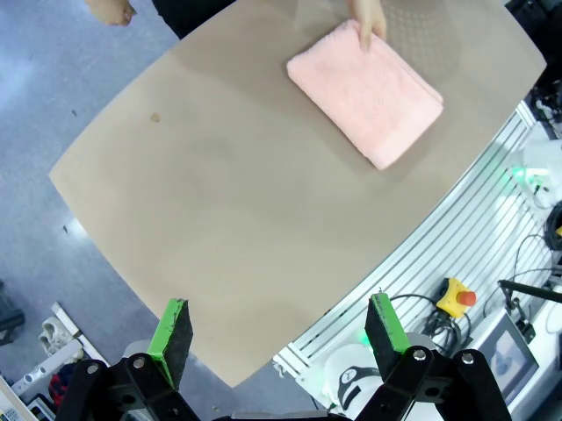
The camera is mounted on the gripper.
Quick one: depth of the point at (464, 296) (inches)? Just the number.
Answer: 26.1
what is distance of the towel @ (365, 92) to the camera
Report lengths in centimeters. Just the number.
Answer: 53.7
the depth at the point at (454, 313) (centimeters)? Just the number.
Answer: 68.7
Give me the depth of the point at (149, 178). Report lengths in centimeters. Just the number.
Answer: 56.8
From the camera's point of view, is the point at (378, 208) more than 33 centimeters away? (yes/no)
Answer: Yes
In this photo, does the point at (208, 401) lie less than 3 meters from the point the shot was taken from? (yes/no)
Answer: Yes
